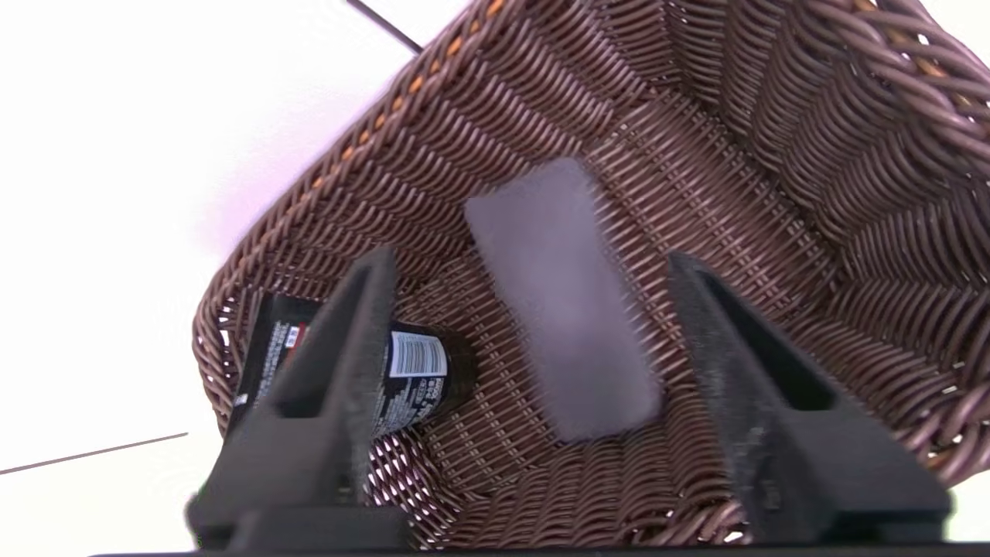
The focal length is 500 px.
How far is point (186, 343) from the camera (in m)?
0.307
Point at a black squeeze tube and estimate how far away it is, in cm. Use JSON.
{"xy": [414, 371], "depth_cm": 23.0}
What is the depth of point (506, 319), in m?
0.276
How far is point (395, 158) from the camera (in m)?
0.216
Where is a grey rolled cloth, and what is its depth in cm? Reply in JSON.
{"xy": [564, 301], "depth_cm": 25.7}
